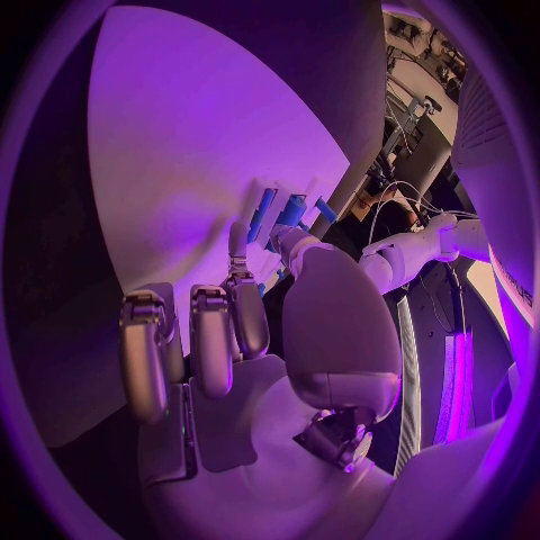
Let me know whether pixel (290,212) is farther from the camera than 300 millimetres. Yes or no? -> no
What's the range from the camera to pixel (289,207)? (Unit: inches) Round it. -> Around 6 inches.
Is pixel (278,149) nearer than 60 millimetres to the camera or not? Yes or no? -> no
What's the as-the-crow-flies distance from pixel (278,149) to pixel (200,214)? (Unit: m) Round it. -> Somewhere around 0.08 metres.
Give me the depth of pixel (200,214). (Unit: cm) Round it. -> 10 centimetres from the camera.
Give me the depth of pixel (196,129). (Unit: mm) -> I'd say 61 millimetres.
